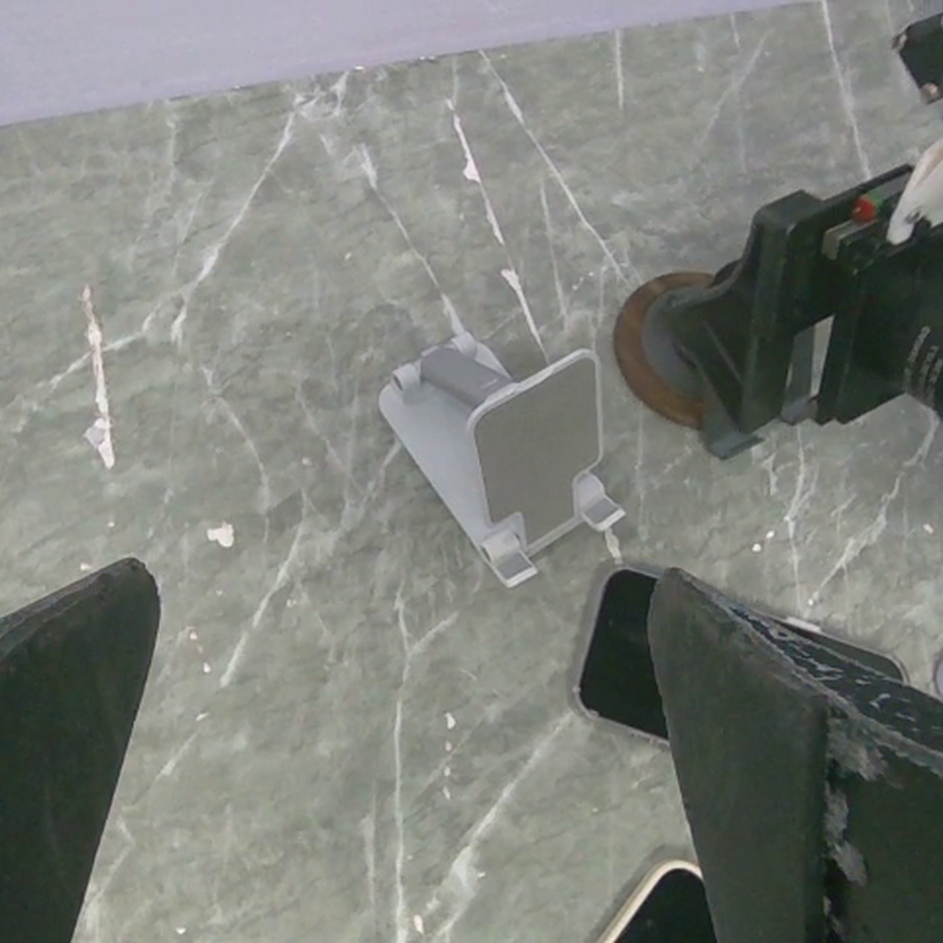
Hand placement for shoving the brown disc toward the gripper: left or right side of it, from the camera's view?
Right

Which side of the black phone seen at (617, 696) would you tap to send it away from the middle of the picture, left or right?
Left

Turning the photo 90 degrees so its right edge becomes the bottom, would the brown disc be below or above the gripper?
Below

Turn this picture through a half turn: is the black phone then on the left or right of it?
Left

